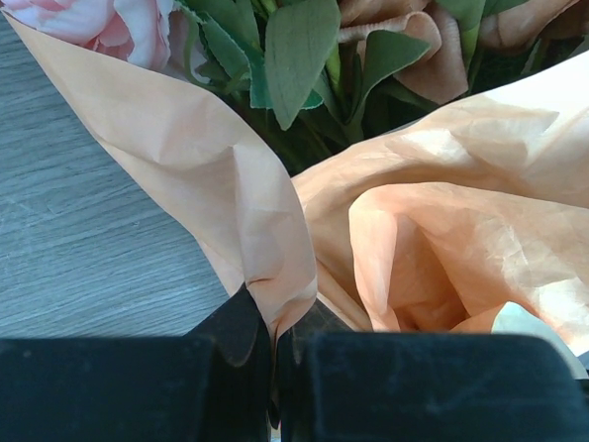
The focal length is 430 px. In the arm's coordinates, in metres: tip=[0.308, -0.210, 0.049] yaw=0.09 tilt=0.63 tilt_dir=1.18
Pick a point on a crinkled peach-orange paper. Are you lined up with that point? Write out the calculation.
Crinkled peach-orange paper: at (496, 234)
Where the gripper would land if lowered vertically: (248, 234)
Error right in the image ≈ 0.070 m
Error up in the image ≈ 0.014 m
Image right, in the arm's axes = (cos(yaw), sin(yaw)) = (cos(0.09), sin(0.09)) = (0.996, 0.090)
Image up, in the arm's axes = (-sin(yaw), cos(yaw)) = (-0.090, 0.996)
Move = error right × image right + error up × image up = 0.070 × (0.996, 0.090) + 0.014 × (-0.090, 0.996) = (0.068, 0.020) m
Goal = tip + move = (0.308, -0.210) + (0.068, 0.020) = (0.376, -0.190) m
Distance to move = √(0.068² + 0.020²) = 0.071 m
Lined up (within 0.02 m)? 0.071 ≥ 0.02, so no
